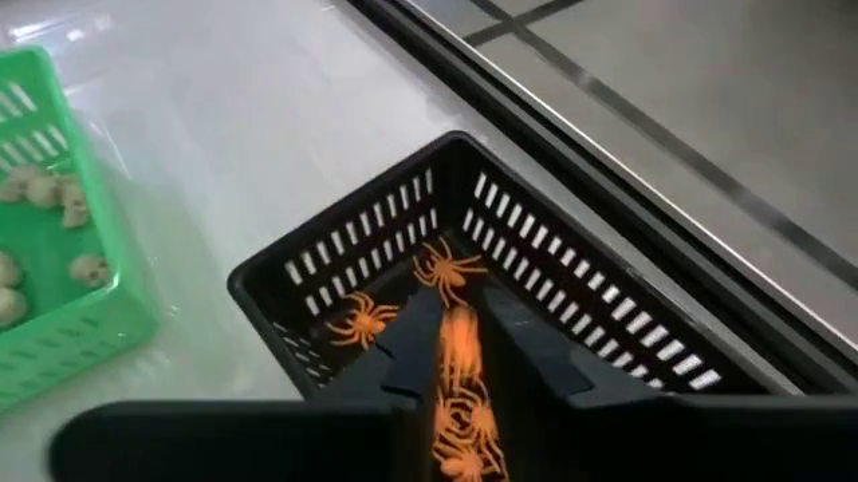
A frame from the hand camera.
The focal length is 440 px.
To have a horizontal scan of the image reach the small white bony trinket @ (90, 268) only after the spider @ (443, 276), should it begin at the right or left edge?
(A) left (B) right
B
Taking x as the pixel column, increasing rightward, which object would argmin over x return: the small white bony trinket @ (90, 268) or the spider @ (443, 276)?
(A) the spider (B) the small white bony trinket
B
